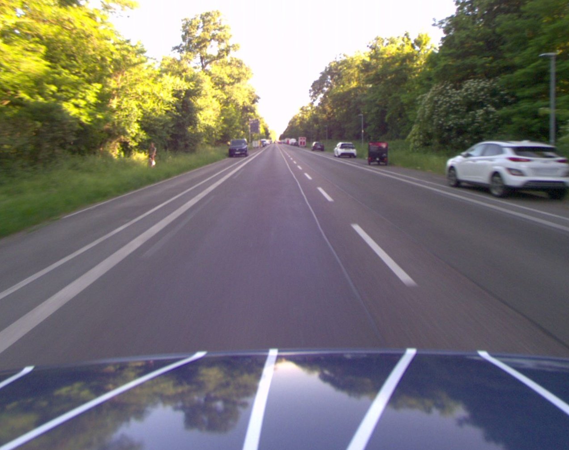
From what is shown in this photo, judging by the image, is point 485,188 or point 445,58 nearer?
point 485,188

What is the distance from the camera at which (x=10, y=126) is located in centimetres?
1596

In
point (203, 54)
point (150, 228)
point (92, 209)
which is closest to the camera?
point (150, 228)

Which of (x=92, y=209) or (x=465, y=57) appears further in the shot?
(x=465, y=57)

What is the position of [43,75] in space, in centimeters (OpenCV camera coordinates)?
(-1012, -623, 1596)

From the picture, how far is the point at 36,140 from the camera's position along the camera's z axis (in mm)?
16758

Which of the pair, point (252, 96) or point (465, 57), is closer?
point (465, 57)

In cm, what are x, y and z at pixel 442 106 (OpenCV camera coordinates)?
(1048, -784, 2620)

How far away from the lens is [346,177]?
1795 centimetres

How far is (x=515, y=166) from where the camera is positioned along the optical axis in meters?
10.6

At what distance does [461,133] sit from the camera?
91.8ft

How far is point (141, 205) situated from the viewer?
11.6m

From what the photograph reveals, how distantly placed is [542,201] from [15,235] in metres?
13.2

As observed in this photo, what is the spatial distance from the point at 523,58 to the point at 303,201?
18429 mm

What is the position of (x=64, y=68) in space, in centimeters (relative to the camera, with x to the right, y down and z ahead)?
(-1351, -950, 2328)

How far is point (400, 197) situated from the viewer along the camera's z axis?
11.8 meters

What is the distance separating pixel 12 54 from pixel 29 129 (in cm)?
322

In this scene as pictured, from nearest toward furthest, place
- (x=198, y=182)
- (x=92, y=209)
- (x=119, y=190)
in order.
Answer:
(x=92, y=209) → (x=119, y=190) → (x=198, y=182)

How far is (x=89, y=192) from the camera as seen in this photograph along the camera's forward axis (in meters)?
12.1

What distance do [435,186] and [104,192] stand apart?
37.1ft

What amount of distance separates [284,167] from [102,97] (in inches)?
457

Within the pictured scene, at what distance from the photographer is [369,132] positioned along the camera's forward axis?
219 feet

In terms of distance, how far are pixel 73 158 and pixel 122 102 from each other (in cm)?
738
